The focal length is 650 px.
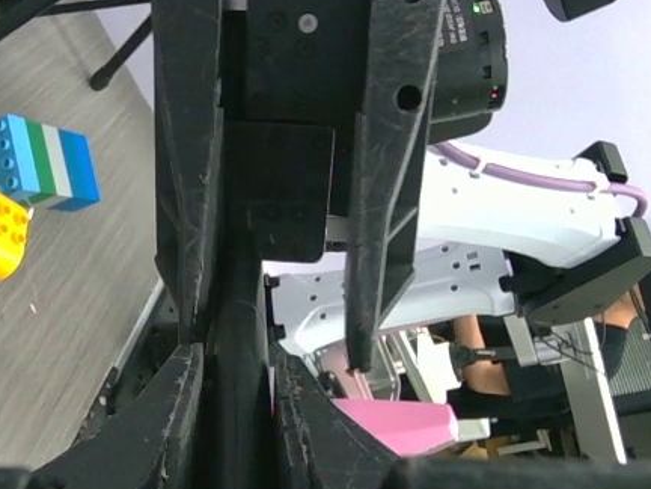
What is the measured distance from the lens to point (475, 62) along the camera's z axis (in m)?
0.288

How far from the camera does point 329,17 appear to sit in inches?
8.20

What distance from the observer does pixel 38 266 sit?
20.37 inches

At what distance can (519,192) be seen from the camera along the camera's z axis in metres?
0.428

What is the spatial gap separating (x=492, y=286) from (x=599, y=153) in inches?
4.81

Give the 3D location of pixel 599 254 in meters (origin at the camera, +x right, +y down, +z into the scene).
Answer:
(0.185, 0.007, 0.471)

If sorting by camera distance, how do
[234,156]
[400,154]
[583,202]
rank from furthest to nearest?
1. [583,202]
2. [234,156]
3. [400,154]

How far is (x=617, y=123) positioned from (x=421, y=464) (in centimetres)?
84.1

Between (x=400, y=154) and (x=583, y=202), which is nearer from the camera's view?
(x=400, y=154)

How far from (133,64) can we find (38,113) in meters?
0.210

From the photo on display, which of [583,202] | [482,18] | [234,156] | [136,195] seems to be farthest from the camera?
[136,195]

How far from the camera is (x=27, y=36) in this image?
0.594m

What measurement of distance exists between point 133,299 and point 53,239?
114 millimetres

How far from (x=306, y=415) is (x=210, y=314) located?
69mm

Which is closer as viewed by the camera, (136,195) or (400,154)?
(400,154)

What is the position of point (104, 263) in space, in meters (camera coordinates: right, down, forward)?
(-0.212, 0.018, 0.603)

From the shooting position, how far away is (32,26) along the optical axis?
605mm

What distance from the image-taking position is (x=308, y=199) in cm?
22.7

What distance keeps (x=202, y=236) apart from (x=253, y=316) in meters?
0.031

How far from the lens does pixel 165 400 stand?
0.100m

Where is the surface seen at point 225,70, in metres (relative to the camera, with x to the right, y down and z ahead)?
(-0.033, -0.056, 0.210)

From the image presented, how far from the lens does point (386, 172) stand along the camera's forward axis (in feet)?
0.602

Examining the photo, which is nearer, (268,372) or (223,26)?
(268,372)
